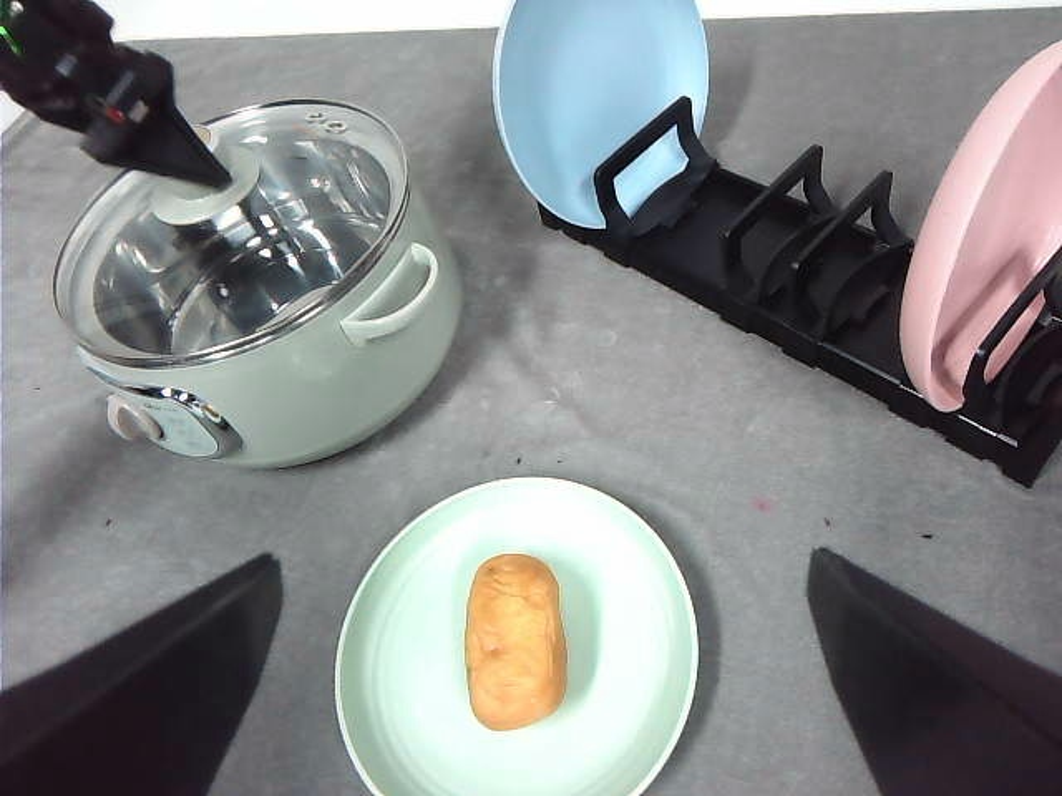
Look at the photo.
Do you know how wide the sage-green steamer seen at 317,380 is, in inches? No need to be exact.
9 inches
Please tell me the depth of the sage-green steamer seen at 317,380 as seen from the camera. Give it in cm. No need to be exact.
45 centimeters
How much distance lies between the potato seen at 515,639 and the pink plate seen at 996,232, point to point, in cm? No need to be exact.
36 centimeters
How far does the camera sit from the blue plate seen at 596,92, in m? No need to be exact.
0.57 meters
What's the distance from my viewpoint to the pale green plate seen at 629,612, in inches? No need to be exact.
17 inches
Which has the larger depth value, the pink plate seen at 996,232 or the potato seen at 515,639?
the pink plate
